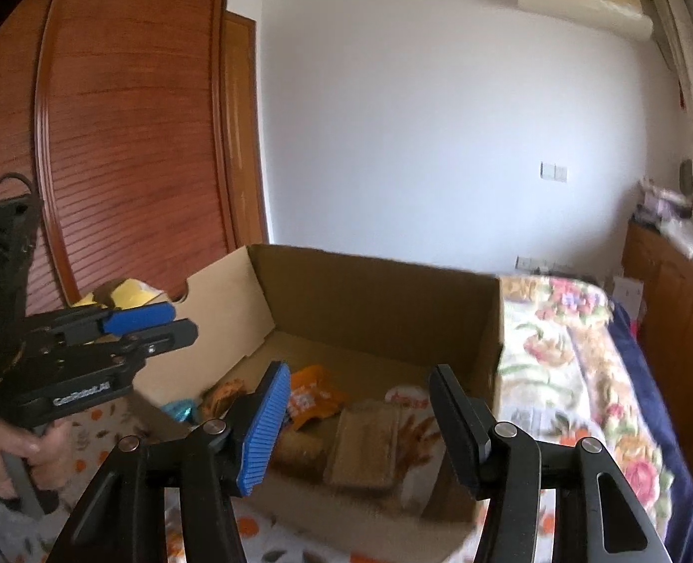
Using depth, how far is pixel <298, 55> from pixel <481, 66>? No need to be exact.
About 117cm.
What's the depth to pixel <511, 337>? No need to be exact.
About 78cm.
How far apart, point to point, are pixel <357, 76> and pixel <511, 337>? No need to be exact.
About 170cm.
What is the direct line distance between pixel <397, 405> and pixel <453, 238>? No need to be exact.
About 173cm.
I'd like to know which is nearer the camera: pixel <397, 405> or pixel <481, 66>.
Pixel <397, 405>.
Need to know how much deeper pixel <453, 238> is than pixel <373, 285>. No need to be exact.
About 150cm.
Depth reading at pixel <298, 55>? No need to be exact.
About 164cm.
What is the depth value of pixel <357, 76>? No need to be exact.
About 160cm.
